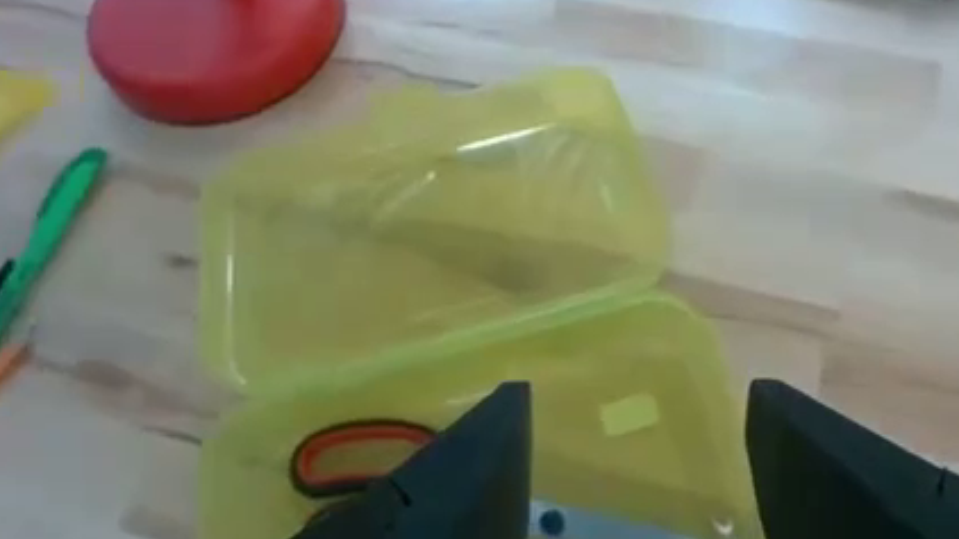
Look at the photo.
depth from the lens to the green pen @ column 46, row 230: 39.7 cm
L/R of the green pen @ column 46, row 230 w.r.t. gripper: left
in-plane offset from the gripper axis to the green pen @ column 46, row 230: left: 30.4 cm, then down: 4.9 cm
